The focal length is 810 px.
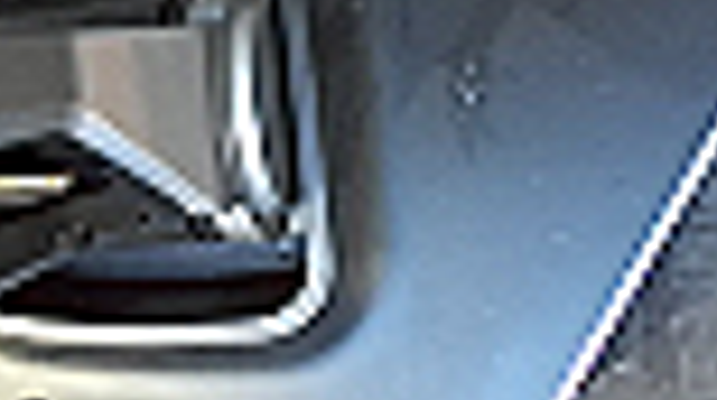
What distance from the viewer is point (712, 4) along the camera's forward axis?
14.64 inches

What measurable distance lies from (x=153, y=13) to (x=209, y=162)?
0.074m

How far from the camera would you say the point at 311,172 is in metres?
0.376

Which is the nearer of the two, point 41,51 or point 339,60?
point 41,51

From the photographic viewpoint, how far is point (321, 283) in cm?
38.6

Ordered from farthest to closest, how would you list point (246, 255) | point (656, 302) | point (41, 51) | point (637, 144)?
point (656, 302) > point (246, 255) > point (637, 144) > point (41, 51)

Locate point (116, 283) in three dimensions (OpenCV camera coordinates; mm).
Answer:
(-141, 50, 464)

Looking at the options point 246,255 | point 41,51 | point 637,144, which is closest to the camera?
point 41,51

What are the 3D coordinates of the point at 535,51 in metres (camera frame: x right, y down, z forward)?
(0.078, -0.068, 0.384)

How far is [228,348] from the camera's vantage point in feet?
1.366

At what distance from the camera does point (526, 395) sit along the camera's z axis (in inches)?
15.80

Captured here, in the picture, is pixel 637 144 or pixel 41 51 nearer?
pixel 41 51

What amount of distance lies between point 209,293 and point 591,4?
0.236 meters

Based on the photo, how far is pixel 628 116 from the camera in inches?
15.02

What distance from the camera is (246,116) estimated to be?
32.2cm

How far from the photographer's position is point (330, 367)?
413mm

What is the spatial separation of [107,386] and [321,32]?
218mm

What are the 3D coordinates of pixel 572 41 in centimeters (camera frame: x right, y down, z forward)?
(9.3, -7.1, 38.1)

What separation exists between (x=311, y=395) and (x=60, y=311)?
142 millimetres

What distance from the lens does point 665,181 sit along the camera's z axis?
38.2 centimetres

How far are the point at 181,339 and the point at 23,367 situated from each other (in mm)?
107

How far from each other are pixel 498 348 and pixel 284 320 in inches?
3.86
